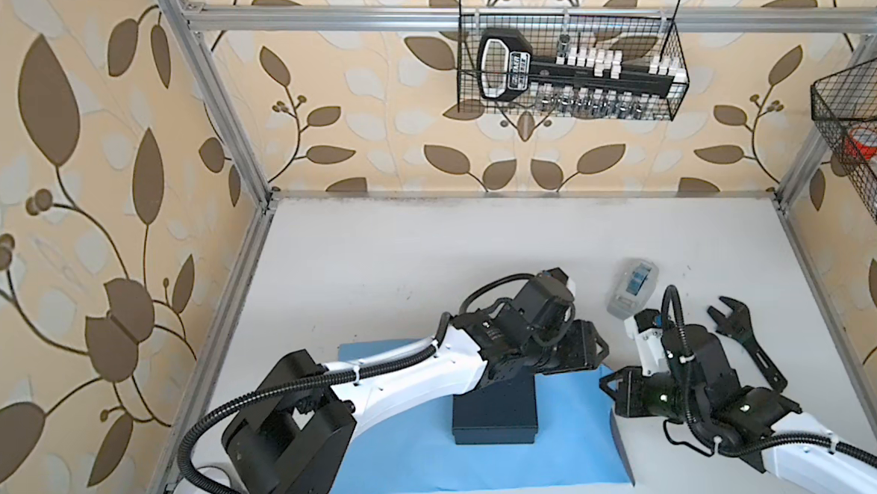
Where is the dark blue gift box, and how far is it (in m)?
(506, 412), 0.842 m
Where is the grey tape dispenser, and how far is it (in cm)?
(634, 279), 102.1 cm
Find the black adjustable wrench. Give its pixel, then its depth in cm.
(737, 323), 100.4 cm
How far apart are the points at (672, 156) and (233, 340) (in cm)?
95.6
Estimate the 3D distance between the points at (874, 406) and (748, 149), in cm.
54.4
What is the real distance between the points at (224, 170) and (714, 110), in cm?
100.1
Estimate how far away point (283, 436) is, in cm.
49.0
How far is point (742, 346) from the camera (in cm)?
98.7
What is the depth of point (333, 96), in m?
1.073
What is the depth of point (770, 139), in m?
1.142
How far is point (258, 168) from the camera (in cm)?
121.3
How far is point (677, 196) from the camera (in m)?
1.258
